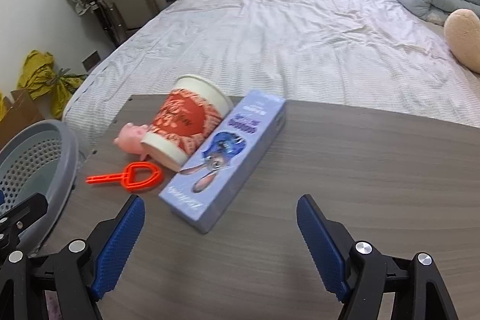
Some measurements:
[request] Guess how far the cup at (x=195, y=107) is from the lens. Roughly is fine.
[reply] It's about 22 centimeters away.
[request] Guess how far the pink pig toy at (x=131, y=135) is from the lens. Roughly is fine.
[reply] It's about 24 centimeters away.
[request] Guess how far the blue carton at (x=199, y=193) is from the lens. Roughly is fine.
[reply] It's about 19 centimeters away.
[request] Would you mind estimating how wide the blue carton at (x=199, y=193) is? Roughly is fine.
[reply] 5 centimeters, roughly.
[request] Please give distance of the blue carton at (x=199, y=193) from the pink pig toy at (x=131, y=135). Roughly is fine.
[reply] The distance is about 11 centimeters.
